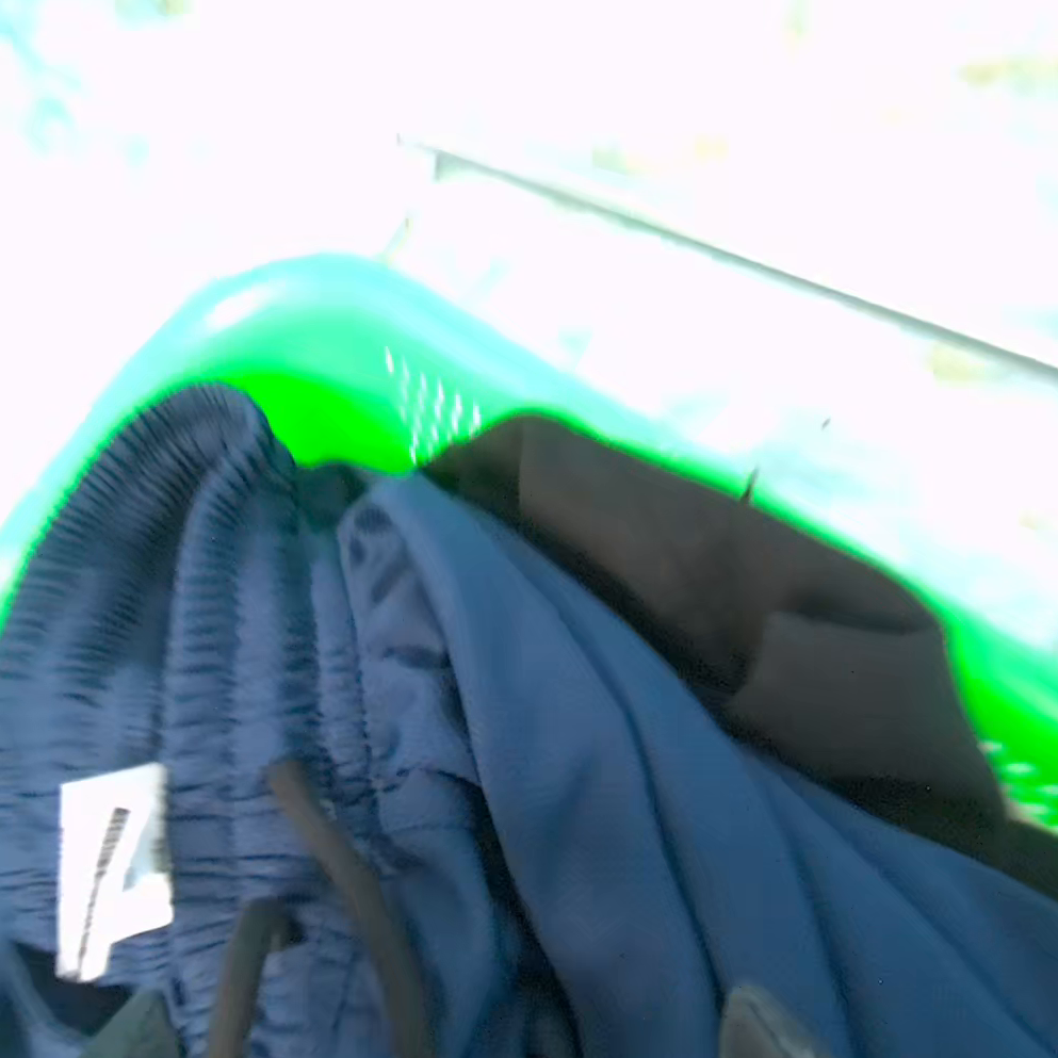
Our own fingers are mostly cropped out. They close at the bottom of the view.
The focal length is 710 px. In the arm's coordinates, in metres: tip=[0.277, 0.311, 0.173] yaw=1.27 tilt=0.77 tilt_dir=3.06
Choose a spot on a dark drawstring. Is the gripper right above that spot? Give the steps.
Dark drawstring: at (394, 992)
Where the gripper would land: (465, 989)
Offset right in the picture ≈ -0.011 m
Offset up in the picture ≈ 0.001 m
Picture right, in the arm's axes = (cos(yaw), sin(yaw)) = (cos(1.27), sin(1.27)) = (0.296, 0.955)
Picture up, in the arm's axes = (-sin(yaw), cos(yaw)) = (-0.955, 0.296)
Move = offset right × picture right + offset up × picture up = -0.011 × (0.296, 0.955) + 0.001 × (-0.955, 0.296) = (-0.004, -0.010) m
New position = tip + move = (0.277, 0.311) + (-0.004, -0.010) = (0.273, 0.301) m
Distance to move = √((-0.004)² + (-0.010)²) = 0.011 m
Lined up (within 0.02 m)? 0.011 < 0.02, so yes
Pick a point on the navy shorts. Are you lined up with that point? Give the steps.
Navy shorts: at (748, 828)
Where the gripper would land: (465, 989)
Offset right in the picture ≈ 0.049 m
Offset up in the picture ≈ 0.026 m
Picture right, in the arm's axes = (cos(yaw), sin(yaw)) = (cos(1.27), sin(1.27)) = (0.296, 0.955)
Picture up, in the arm's axes = (-sin(yaw), cos(yaw)) = (-0.955, 0.296)
Move = offset right × picture right + offset up × picture up = 0.049 × (0.296, 0.955) + 0.026 × (-0.955, 0.296) = (-0.010, 0.054) m
New position = tip + move = (0.277, 0.311) + (-0.010, 0.054) = (0.267, 0.365) m
Distance to move = √((-0.010)² + 0.054²) = 0.055 m
Lined up (within 0.02 m)? 0.055 ≥ 0.02, so no
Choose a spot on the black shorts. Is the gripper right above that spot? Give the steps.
Black shorts: at (748, 595)
Where the gripper would land: (465, 989)
Offset right in the picture ≈ 0.057 m
Offset up in the picture ≈ 0.071 m
Picture right, in the arm's axes = (cos(yaw), sin(yaw)) = (cos(1.27), sin(1.27)) = (0.296, 0.955)
Picture up, in the arm's axes = (-sin(yaw), cos(yaw)) = (-0.955, 0.296)
Move = offset right × picture right + offset up × picture up = 0.057 × (0.296, 0.955) + 0.071 × (-0.955, 0.296) = (-0.051, 0.075) m
New position = tip + move = (0.277, 0.311) + (-0.051, 0.075) = (0.226, 0.386) m
Distance to move = √((-0.051)² + 0.075²) = 0.091 m
Lined up (within 0.02 m)? 0.091 ≥ 0.02, so no
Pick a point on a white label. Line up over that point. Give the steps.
White label: at (117, 871)
Where the gripper would land: (465, 989)
Offset right in the picture ≈ -0.070 m
Offset up in the picture ≈ 0.017 m
Picture right, in the arm's axes = (cos(yaw), sin(yaw)) = (cos(1.27), sin(1.27)) = (0.296, 0.955)
Picture up, in the arm's axes = (-sin(yaw), cos(yaw)) = (-0.955, 0.296)
Move = offset right × picture right + offset up × picture up = -0.070 × (0.296, 0.955) + 0.017 × (-0.955, 0.296) = (-0.037, -0.062) m
New position = tip + move = (0.277, 0.311) + (-0.037, -0.062) = (0.240, 0.249) m
Distance to move = √((-0.037)² + (-0.062)²) = 0.072 m
Lined up already (within 0.02 m)? 0.072 ≥ 0.02, so no
